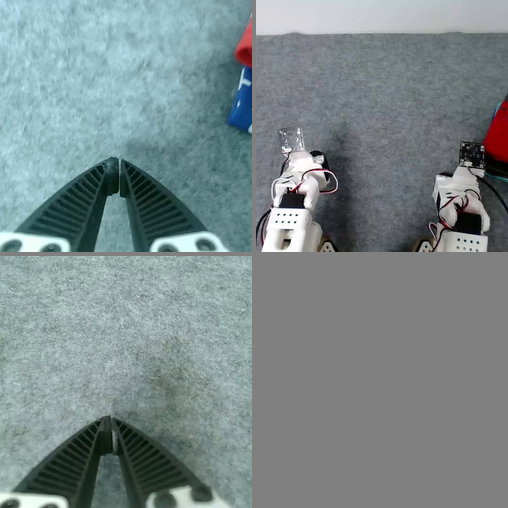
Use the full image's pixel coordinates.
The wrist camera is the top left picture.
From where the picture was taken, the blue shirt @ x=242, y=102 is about 140 millimeters away.
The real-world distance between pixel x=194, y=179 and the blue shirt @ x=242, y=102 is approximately 55 millimeters.
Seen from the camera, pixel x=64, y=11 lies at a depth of 176 millimeters.
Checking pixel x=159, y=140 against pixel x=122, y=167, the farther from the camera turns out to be pixel x=159, y=140.
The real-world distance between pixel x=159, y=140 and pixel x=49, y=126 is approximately 72 millimeters.
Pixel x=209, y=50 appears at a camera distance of 162 millimeters.
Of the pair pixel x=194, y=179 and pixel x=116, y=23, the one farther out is pixel x=116, y=23.
